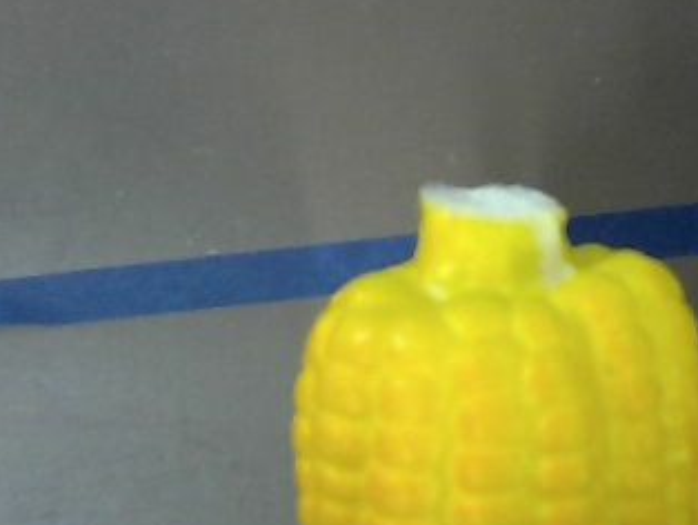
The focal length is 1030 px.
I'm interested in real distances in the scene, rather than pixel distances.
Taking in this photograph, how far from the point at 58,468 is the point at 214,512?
1.24 inches

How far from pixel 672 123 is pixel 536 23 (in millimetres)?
31

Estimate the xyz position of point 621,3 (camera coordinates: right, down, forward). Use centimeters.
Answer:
(4.8, -4.6, 18.1)

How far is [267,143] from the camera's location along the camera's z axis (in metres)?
0.190

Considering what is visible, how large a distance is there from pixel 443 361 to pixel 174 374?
0.341ft

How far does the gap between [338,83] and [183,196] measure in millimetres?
36

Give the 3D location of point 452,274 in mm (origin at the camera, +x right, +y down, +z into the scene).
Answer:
(11, 1, 113)

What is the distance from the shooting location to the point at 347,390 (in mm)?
111

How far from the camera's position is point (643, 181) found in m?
0.187

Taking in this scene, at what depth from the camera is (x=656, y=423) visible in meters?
0.108

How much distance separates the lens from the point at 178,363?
0.655ft

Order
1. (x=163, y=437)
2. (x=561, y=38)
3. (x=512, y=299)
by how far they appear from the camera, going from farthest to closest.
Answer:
(x=163, y=437)
(x=561, y=38)
(x=512, y=299)

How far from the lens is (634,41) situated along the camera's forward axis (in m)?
0.182

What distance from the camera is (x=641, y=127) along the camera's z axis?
0.185 metres

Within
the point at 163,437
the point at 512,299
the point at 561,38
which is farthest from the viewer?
the point at 163,437

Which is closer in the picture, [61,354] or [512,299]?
[512,299]

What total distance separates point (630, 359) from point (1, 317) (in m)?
0.133

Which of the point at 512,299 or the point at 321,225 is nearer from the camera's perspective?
the point at 512,299

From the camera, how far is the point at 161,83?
189 millimetres

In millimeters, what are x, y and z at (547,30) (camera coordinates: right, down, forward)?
(35, -41, 183)

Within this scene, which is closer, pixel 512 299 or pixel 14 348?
pixel 512 299

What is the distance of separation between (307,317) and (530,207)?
0.289 ft

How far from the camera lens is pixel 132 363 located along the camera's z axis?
0.657 feet
